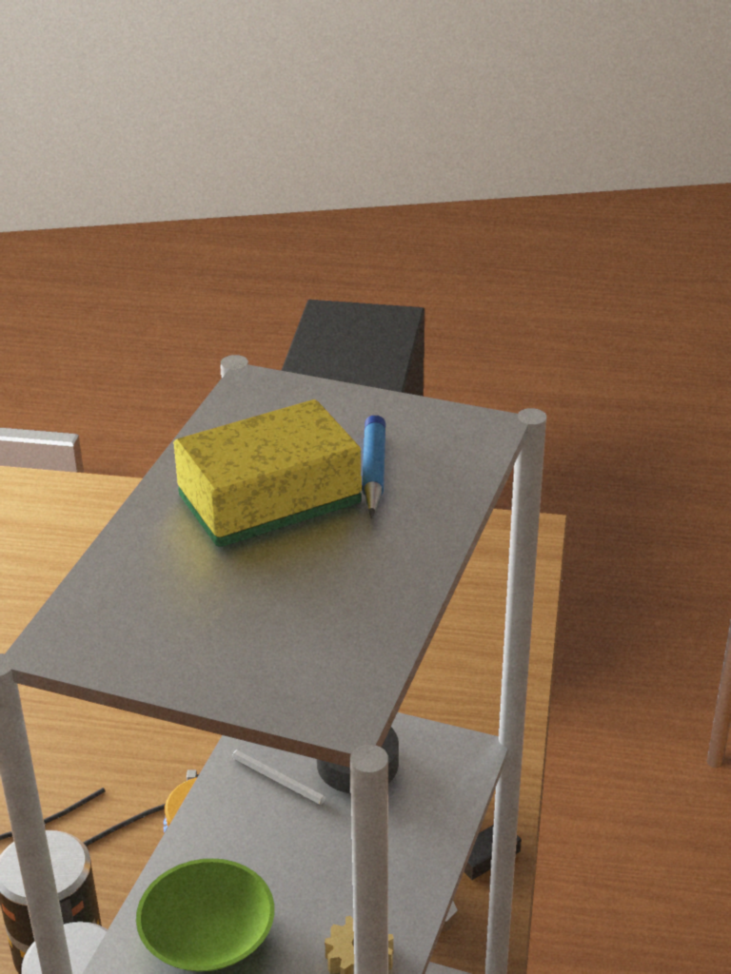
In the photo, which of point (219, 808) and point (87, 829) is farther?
point (87, 829)

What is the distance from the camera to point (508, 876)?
1.167m

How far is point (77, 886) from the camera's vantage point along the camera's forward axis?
120.9 centimetres

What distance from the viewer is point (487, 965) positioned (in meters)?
1.234

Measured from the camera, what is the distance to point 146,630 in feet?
2.568

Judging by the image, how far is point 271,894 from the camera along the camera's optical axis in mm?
963

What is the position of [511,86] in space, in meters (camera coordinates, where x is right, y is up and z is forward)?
(0.400, 1.097, 4.311)

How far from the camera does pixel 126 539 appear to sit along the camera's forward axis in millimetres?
841

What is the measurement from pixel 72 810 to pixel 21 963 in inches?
7.30

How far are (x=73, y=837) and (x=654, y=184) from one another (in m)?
3.654

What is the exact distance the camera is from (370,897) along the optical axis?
0.755 metres

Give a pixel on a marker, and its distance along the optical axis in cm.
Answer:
(373, 461), 87.6 cm

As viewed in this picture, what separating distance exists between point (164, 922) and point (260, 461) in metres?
0.315

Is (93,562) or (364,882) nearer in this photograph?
(364,882)

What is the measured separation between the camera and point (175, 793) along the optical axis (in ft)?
4.110

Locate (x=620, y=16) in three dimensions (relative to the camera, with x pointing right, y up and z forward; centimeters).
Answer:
(68.4, 126.5, 423.6)

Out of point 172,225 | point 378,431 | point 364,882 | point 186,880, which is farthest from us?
point 172,225

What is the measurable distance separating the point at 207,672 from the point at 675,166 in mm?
4015
